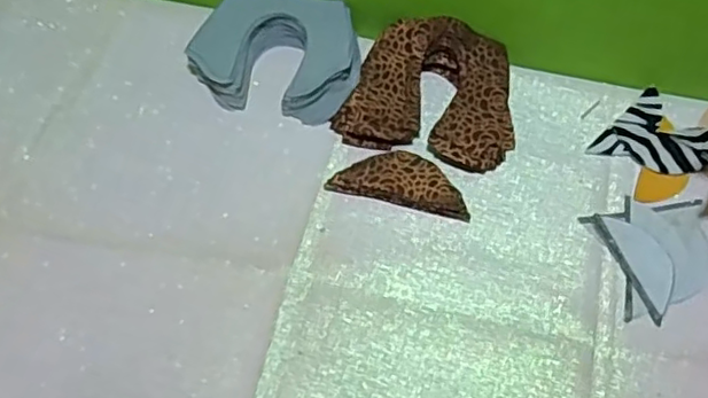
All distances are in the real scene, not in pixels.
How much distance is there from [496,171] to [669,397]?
245mm

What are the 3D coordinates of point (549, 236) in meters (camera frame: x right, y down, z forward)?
(0.176, 0.034, 0.628)

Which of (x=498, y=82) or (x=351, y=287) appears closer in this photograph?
(x=351, y=287)

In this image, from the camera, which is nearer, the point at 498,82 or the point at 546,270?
the point at 546,270

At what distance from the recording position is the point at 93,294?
0.632m

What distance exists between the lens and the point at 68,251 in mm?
651

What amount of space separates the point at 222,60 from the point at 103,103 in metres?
0.125

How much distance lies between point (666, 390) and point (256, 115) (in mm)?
444

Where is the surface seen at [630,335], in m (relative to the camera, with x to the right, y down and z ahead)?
(0.231, 0.113, 0.576)

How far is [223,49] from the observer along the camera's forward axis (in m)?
0.706

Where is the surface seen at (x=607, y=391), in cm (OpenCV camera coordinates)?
(20.5, 15.5, 55.8)

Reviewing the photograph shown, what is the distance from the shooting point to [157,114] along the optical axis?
719 mm

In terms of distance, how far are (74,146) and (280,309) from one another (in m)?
0.261

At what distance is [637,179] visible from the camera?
0.644 meters

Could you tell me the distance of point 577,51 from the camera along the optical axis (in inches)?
26.81

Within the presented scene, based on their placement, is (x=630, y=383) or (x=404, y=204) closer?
(x=630, y=383)

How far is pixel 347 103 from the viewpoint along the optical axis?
0.685m

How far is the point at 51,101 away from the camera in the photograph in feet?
2.389

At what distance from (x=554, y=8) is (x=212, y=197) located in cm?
35.7

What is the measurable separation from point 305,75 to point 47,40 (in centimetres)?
27.0

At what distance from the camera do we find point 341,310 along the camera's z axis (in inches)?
23.71
